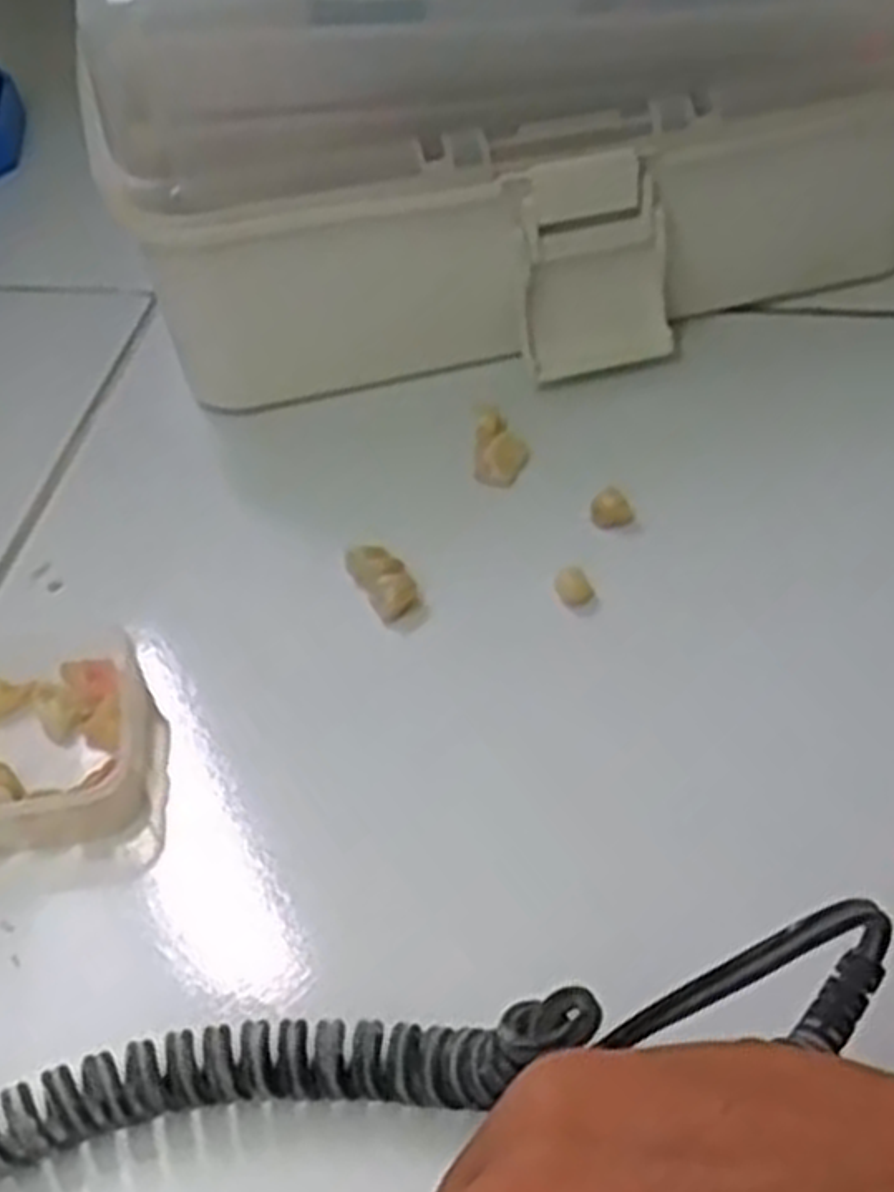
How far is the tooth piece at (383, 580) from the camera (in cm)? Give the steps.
Opposite edges: (359, 545), (409, 617)
Physical size ≈ 2.4 cm
Size in the image = √((409 − 359)² + (617 − 545)²) = 88 px
Focal length ≈ 1330 px
Depth = focal length × physical size / size in the image = 1330 × 2.4 / 88 = 36.3 cm
